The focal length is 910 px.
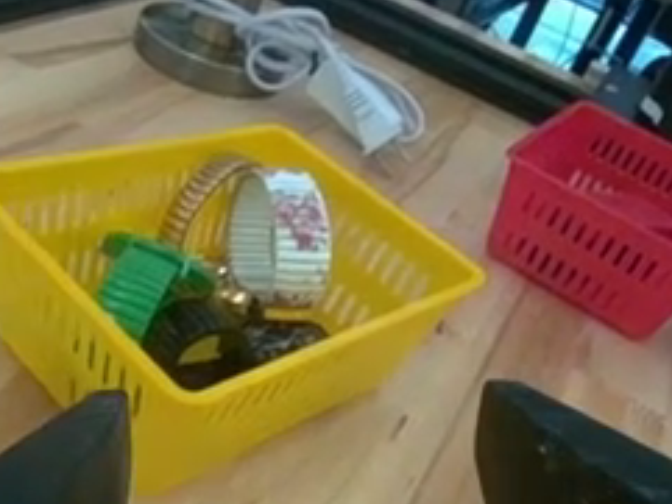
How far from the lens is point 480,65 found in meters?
0.70

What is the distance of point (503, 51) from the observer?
749 millimetres

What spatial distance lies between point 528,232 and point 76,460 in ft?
1.30

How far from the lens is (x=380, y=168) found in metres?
0.52

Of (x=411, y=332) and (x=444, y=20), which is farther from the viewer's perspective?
(x=444, y=20)

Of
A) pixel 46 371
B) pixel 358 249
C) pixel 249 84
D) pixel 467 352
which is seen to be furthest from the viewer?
pixel 249 84

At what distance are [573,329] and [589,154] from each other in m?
0.16

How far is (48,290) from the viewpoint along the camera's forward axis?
0.25 metres

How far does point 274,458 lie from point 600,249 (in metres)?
0.21

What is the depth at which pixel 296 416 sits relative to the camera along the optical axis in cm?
30.2

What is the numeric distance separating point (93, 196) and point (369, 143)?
23.1 cm

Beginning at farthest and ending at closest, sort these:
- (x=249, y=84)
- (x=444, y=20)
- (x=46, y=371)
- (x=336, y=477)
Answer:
1. (x=444, y=20)
2. (x=249, y=84)
3. (x=336, y=477)
4. (x=46, y=371)

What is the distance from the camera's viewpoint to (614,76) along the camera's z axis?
2.568 ft

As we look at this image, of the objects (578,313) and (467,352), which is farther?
(578,313)

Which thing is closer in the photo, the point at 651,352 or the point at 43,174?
the point at 43,174

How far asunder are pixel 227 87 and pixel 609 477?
1.542 feet

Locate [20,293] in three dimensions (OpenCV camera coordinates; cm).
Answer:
(-9.4, 1.3, 26.1)

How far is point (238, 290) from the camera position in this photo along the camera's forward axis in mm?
338

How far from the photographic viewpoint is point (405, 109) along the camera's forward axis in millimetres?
538

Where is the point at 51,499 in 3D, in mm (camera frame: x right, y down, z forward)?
(-23, 20, 71)

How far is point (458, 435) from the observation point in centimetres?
34.7

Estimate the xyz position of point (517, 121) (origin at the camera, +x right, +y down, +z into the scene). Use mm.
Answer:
(130, -95, 682)

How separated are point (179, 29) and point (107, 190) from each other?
24.8cm
